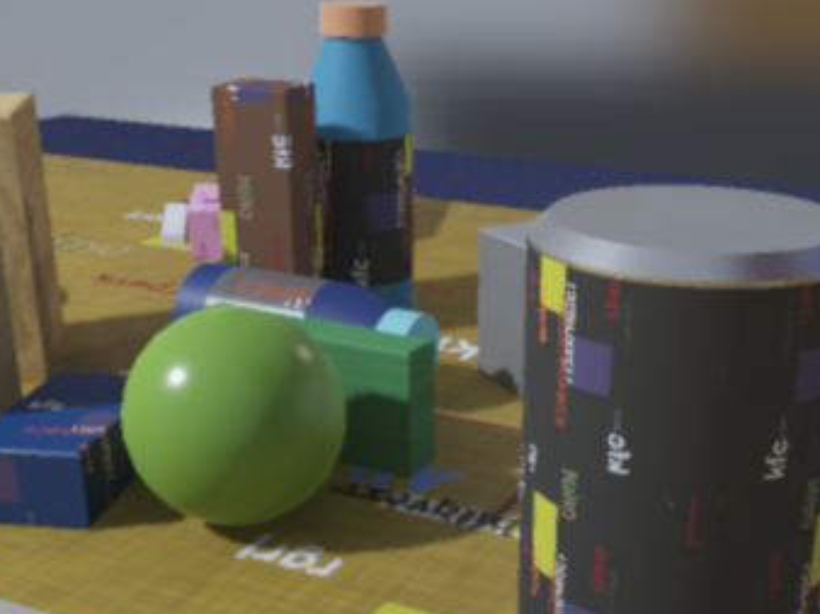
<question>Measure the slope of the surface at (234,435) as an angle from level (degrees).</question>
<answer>77°.</answer>
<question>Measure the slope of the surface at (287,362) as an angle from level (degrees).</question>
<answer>47°.</answer>
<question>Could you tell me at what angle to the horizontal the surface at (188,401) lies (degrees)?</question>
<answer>63°.</answer>
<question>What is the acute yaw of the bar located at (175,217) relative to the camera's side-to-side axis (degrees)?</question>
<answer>82°.</answer>
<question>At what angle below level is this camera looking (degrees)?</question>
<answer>17°.</answer>
